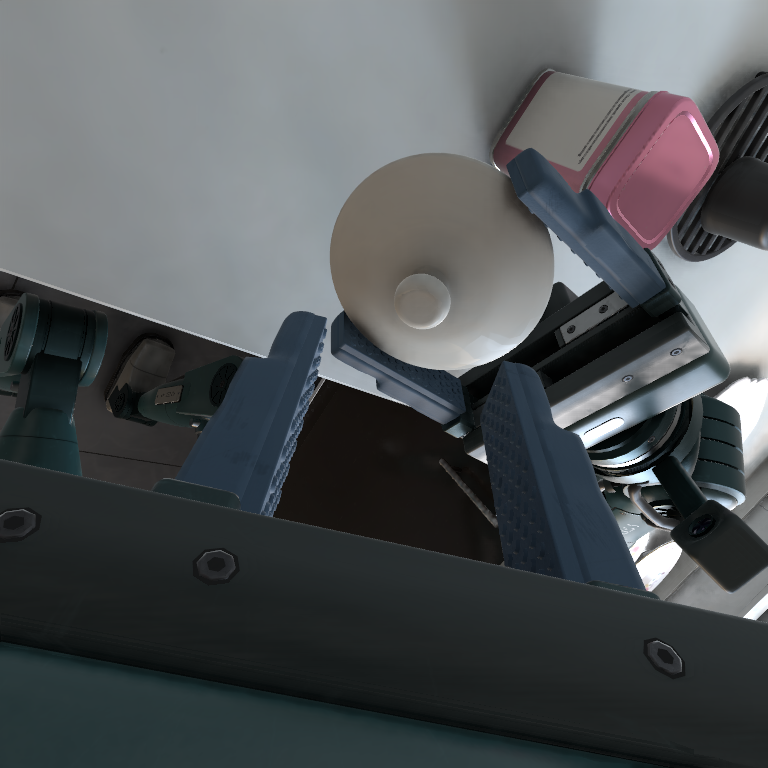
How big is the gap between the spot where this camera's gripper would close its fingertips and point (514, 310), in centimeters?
6.9

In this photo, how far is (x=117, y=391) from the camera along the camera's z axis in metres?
1.176

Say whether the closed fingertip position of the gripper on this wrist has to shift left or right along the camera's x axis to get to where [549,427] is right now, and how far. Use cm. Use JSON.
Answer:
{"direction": "right", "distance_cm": 3.0}

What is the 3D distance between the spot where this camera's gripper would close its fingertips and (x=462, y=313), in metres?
0.059

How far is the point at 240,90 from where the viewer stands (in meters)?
0.303

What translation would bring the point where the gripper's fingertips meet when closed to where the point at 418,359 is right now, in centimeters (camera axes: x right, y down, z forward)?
(0.8, -0.6, 7.6)

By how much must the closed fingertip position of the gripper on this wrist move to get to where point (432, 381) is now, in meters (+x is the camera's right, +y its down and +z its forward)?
(0.016, 0.003, 0.101)

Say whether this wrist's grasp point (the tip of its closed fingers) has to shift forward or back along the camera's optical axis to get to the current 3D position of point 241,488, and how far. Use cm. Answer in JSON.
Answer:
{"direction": "back", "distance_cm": 6.8}

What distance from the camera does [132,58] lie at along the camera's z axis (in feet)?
0.893

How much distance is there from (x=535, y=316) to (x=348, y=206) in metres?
0.081

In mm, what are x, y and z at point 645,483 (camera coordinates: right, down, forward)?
(132, 50, 278)

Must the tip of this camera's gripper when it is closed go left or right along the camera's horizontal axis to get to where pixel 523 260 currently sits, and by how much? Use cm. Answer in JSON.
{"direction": "right", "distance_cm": 4.2}

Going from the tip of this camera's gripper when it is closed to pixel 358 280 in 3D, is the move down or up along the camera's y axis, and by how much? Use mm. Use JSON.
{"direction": "up", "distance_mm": 36}

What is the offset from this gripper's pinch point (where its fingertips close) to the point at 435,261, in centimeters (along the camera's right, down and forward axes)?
(1.2, -3.9, 4.1)

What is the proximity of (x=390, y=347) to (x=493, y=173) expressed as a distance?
0.079 meters

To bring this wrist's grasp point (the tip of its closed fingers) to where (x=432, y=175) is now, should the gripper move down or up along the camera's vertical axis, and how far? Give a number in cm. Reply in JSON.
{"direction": "up", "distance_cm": 6.7}

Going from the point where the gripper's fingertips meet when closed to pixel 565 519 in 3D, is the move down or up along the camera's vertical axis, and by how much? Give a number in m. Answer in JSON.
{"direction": "down", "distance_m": 0.028}

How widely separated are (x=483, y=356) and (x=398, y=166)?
79 millimetres

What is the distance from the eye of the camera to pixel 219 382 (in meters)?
0.884

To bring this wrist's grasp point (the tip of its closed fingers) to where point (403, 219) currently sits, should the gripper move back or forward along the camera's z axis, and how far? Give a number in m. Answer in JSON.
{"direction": "forward", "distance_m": 0.039}
